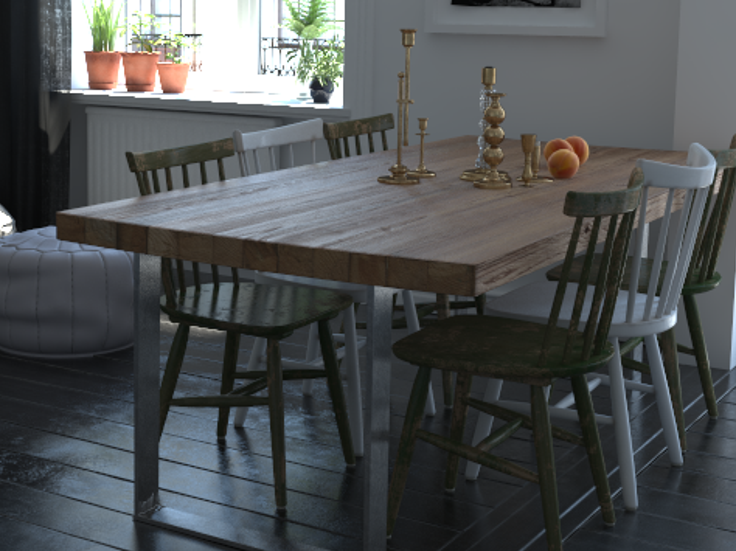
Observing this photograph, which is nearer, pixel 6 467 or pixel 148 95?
pixel 6 467

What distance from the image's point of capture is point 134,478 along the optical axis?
3.15 metres

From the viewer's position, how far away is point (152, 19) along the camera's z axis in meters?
6.33

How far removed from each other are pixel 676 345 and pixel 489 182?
70 centimetres

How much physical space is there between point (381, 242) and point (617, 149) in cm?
203

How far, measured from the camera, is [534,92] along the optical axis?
4.99 metres

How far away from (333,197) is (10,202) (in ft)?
10.5

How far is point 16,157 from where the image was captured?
19.7ft

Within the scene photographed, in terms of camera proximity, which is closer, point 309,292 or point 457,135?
point 309,292

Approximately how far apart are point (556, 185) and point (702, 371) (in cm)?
79

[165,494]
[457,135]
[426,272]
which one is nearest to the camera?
[426,272]

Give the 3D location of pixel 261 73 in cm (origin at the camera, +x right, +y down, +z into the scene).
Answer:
(-48, -91, 610)

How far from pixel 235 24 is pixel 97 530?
348 centimetres

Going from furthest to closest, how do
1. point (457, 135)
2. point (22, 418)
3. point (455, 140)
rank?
point (457, 135)
point (455, 140)
point (22, 418)

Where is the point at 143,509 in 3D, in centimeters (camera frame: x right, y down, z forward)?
(-52, 54, 317)

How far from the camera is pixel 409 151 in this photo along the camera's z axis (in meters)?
4.38

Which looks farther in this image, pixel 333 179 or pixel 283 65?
pixel 283 65

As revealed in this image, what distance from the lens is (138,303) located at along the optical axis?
3.06m

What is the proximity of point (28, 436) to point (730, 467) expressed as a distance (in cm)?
186

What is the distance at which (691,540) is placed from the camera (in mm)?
3193

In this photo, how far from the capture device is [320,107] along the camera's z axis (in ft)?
17.7

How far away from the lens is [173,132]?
19.1 ft

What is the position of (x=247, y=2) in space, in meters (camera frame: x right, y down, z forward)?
(-0.54, -1.23, 6.04)
